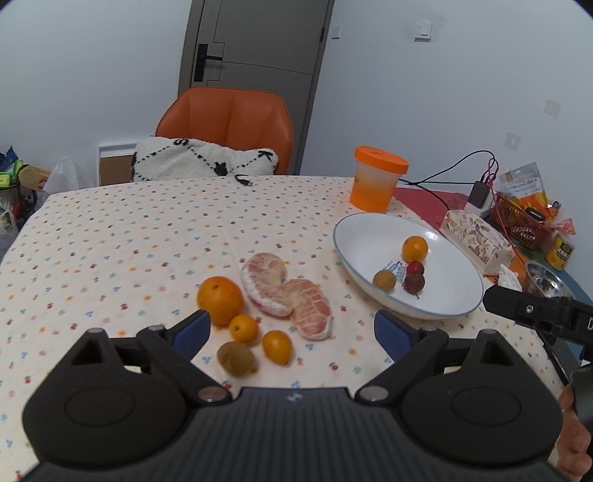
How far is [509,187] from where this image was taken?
65.0 cm

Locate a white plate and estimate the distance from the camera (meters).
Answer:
(456,297), 0.304 meters

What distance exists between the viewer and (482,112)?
0.73 m

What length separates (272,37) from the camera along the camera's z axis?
134.7 cm

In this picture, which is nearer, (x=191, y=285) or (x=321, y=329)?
(x=321, y=329)

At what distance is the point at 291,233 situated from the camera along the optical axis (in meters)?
0.39

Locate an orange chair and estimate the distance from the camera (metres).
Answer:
[226,126], 0.902 metres

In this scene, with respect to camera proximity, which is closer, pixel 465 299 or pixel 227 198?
pixel 465 299

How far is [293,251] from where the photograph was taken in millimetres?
351

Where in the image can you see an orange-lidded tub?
(376, 178)

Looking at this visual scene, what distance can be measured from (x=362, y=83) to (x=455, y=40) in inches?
24.40

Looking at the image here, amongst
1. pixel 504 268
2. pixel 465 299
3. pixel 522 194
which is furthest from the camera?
pixel 522 194

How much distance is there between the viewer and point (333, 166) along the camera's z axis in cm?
163.2

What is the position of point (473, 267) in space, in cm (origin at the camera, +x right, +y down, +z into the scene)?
(25.0, 2.7, 32.5)

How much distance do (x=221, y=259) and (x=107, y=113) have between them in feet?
5.11

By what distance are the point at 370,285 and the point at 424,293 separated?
110 millimetres

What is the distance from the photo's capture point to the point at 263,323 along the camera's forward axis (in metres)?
0.25

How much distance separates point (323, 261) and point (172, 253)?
0.606 ft

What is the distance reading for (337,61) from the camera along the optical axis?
1411 millimetres

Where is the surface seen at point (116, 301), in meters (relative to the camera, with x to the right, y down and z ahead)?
(-0.174, 0.053, 0.226)

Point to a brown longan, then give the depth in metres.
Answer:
(384, 279), 0.292 metres
